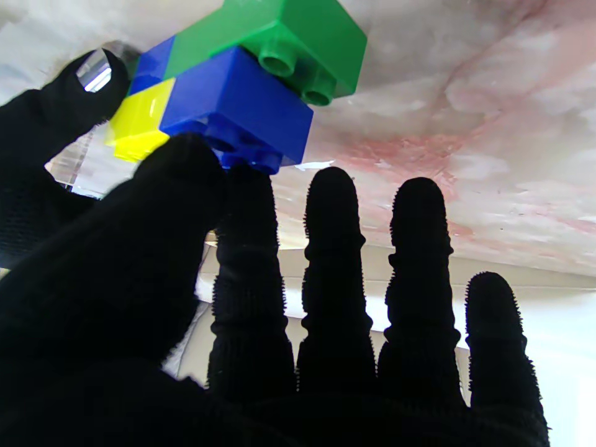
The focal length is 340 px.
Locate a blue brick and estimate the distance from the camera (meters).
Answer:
[236,105], 0.093 meters

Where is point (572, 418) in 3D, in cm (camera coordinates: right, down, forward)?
(30.9, 22.0, 34.9)

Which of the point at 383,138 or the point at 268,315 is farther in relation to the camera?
the point at 383,138

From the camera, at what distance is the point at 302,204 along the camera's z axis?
0.375m

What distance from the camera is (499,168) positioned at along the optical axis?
167 millimetres

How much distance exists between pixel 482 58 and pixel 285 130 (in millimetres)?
64

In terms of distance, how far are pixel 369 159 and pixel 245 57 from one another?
4.63 inches

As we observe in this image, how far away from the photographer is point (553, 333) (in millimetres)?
384

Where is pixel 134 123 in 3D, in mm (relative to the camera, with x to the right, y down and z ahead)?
(-59, -37, 130)

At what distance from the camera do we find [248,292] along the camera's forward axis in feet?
0.387

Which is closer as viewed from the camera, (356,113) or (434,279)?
(434,279)

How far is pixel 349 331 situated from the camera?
0.120 metres

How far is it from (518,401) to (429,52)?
4.55 inches

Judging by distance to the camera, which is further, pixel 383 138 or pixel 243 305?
pixel 383 138

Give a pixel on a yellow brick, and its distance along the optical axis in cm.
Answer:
(137, 118), 12.9 cm

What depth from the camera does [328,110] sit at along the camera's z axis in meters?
0.155

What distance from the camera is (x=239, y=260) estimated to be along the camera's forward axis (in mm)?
118

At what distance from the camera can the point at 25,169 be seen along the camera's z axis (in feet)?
0.480

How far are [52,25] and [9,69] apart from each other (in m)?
0.083
